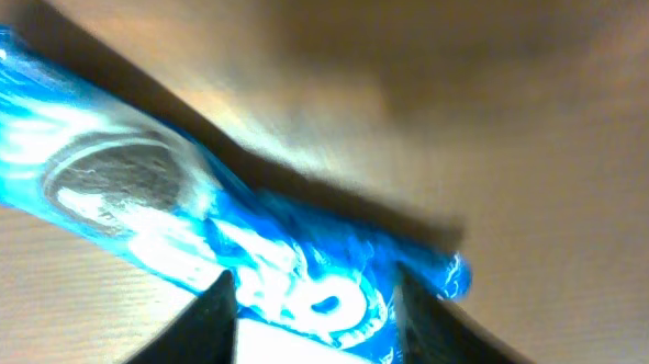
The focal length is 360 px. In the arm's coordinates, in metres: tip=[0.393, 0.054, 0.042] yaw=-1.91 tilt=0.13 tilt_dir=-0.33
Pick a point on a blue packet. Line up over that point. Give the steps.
Blue packet: pixel (68, 156)
Where the gripper would land: (305, 238)
Error right in the picture ~ -0.073 m
Error up in the picture ~ 0.030 m
Picture right, in the arm's axes = (cos(yaw), sin(yaw)) = (cos(-1.91), sin(-1.91)) = (-0.333, -0.943)
Picture up, in the arm's axes = (-sin(yaw), cos(yaw)) = (0.943, -0.333)
Move = error right * picture right + error up * picture up = -0.073 * (-0.333, -0.943) + 0.030 * (0.943, -0.333) = (0.053, 0.059) m
Goal = tip + move = (0.393, 0.054) + (0.053, 0.059) = (0.446, 0.113) m
Distance to move = sqrt(0.053**2 + 0.059**2) = 0.079 m
Lined up already (within 0.02 m)? 0.079 >= 0.02, so no
